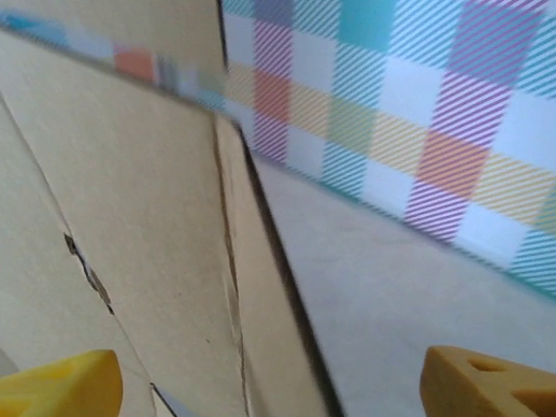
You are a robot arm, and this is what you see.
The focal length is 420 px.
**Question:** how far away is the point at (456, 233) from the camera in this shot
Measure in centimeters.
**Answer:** 67.7 centimeters

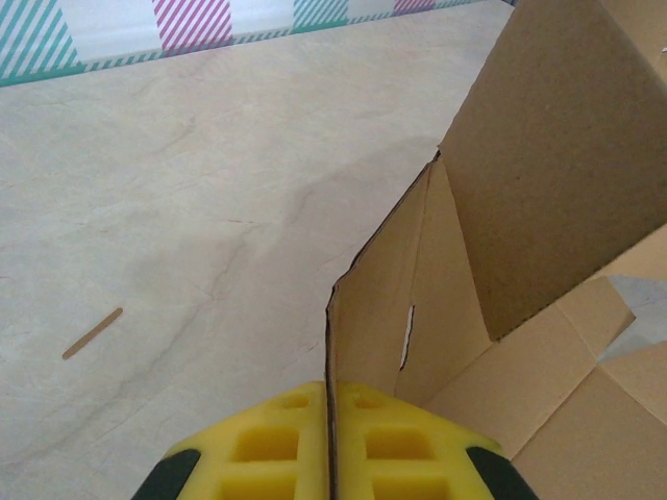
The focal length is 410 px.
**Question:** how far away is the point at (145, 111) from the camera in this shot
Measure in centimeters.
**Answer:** 37.9 centimeters

